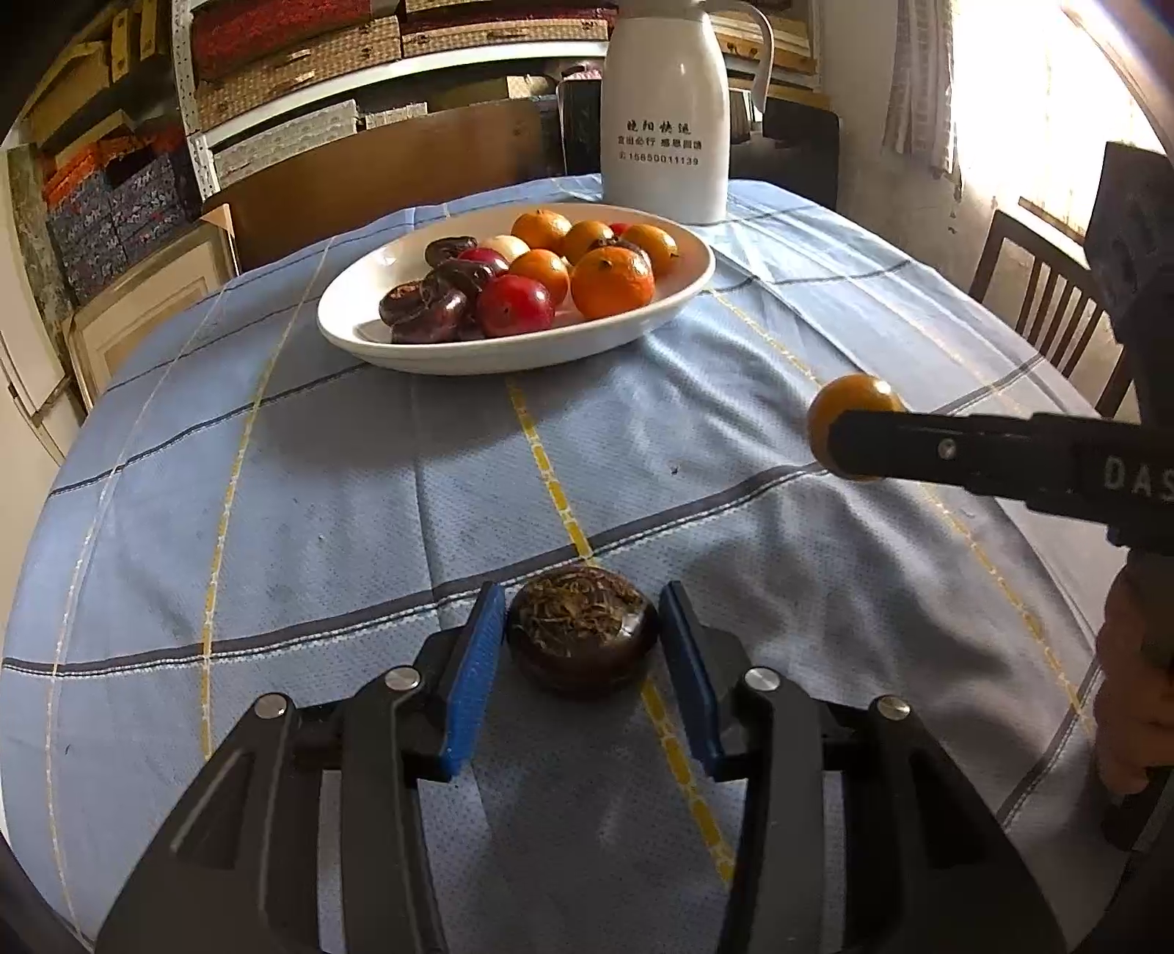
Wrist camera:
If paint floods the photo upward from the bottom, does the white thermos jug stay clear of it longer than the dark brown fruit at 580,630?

Yes.

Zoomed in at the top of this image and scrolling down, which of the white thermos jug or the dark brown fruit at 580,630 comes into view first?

The white thermos jug.

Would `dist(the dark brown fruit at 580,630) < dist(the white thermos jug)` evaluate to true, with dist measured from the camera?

Yes.

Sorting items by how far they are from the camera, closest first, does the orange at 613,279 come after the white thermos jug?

No.

